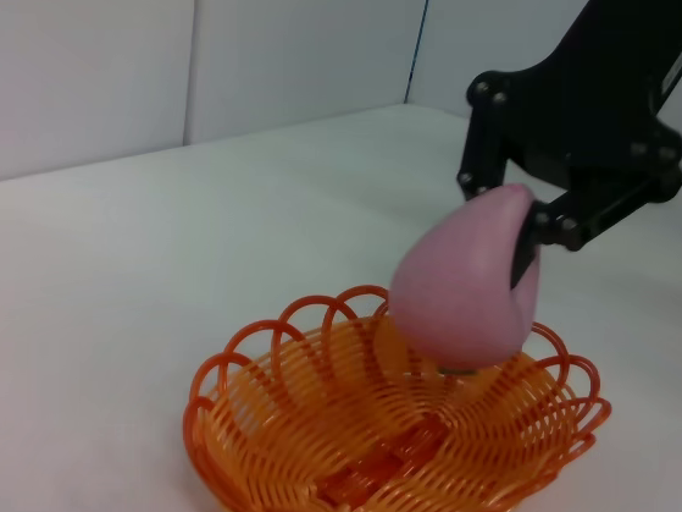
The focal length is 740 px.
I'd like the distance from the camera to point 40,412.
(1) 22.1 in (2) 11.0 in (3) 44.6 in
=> 2
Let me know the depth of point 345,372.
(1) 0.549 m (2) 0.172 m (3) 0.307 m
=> 3
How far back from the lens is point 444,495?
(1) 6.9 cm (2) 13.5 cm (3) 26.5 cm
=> 3
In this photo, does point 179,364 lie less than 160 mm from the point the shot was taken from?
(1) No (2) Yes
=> 1
